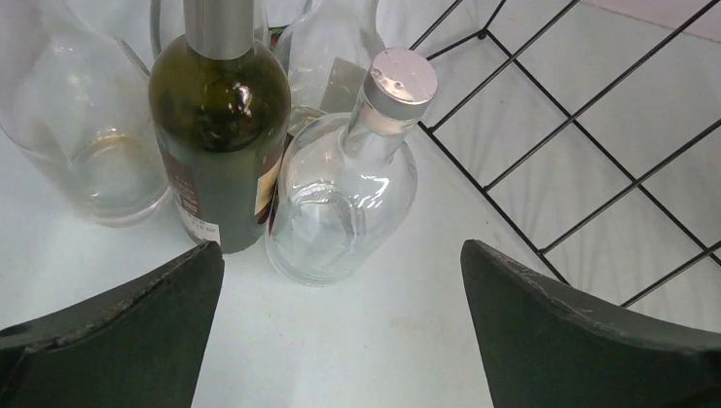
**How far from the camera would you say the spot at pixel (576,78) is?
a) 59.5 cm
b) 21.6 cm
c) 30.3 cm
d) 42.4 cm**
a) 59.5 cm

**How far from the camera would you say the silver screw cap at (401,82) is?
a) 63.6 cm
b) 42.2 cm
c) 18.5 cm
d) 28.0 cm**
c) 18.5 cm

**How far from the camera would you say the spot at pixel (223,340) is?
a) 347.8 cm
b) 159.8 cm
c) 33.7 cm
d) 73.4 cm**
c) 33.7 cm

**How far from the camera would you say the spot at pixel (331,210) is?
a) 26.7 cm
b) 16.8 cm
c) 10.5 cm
d) 6.6 cm**
a) 26.7 cm

